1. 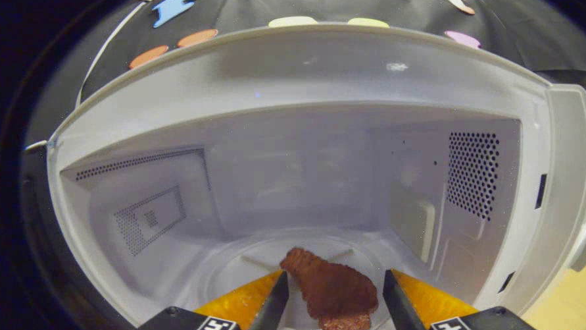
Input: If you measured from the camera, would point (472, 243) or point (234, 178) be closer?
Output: Point (472, 243)
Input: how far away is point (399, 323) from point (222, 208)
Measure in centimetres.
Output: Approx. 32.7 cm
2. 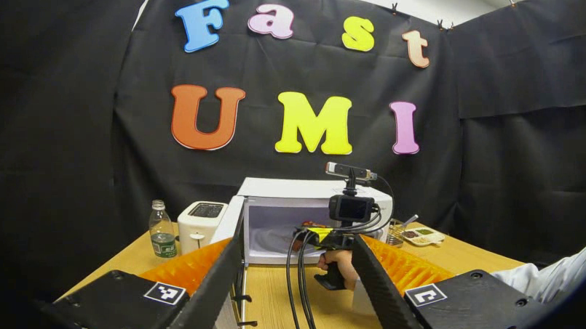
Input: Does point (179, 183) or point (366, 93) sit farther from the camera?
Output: Point (366, 93)
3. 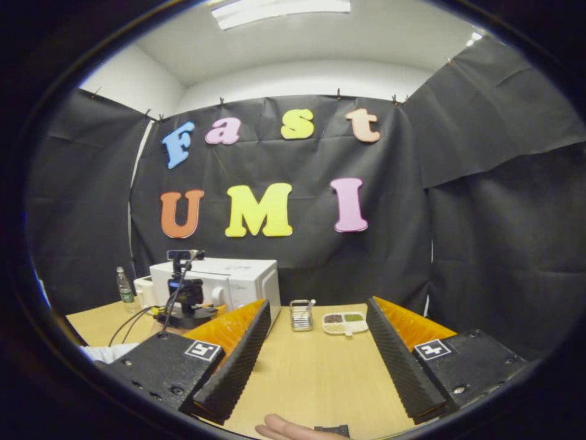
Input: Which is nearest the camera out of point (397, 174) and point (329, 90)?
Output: Point (397, 174)
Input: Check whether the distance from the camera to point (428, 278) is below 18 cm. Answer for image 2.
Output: Yep
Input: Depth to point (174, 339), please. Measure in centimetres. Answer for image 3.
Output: Approx. 6.8 cm
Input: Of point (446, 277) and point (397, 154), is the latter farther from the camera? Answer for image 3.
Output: Yep
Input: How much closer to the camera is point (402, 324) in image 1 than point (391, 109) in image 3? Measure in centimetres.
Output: 93.0 cm
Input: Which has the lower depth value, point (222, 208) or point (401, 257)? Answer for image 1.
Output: Point (401, 257)
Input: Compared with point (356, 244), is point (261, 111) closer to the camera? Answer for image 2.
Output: Nope
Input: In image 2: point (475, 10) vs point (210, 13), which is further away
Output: Point (475, 10)
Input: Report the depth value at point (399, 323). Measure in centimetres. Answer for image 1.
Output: Approx. 6.9 cm
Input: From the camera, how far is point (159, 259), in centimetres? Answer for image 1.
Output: Approx. 17.9 cm
